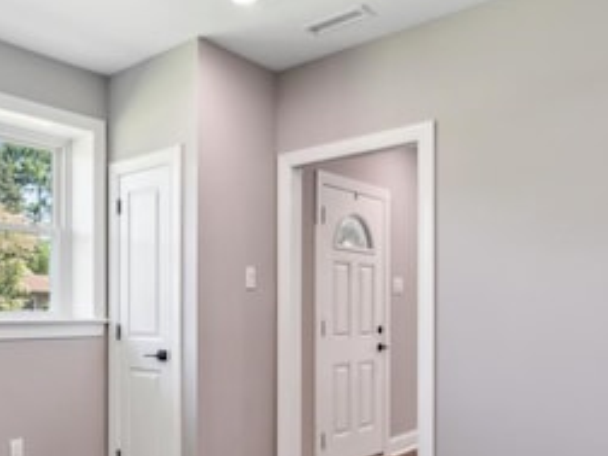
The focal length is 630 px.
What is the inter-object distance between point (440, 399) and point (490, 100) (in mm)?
1498

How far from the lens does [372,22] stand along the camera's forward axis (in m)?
3.69

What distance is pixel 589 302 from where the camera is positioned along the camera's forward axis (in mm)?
3169

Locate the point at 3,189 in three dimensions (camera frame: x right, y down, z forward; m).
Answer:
(-1.77, -0.24, 3.50)

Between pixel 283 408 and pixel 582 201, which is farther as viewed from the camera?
pixel 283 408

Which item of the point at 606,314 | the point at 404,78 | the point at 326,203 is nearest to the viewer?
the point at 606,314

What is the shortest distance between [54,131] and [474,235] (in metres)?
2.46

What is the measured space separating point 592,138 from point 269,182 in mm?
1684

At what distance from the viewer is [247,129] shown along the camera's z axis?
3.98 meters

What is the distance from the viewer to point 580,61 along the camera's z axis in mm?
3334

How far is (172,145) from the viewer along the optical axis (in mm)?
3695

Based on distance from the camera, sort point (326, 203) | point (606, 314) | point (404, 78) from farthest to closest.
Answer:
point (326, 203)
point (404, 78)
point (606, 314)

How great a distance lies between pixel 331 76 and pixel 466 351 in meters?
1.75

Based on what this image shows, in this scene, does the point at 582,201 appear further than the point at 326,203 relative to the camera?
No

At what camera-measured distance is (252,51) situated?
3925 mm

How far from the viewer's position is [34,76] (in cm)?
359

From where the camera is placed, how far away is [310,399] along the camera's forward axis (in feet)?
13.8

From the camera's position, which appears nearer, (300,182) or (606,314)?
(606,314)

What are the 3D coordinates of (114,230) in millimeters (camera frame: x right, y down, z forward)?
(-1214, 13, 3903)

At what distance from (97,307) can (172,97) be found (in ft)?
4.42

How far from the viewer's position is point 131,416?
145 inches

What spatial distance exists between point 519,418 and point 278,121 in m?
2.20

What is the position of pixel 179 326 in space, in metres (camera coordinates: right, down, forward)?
(-0.72, 0.57, 3.55)
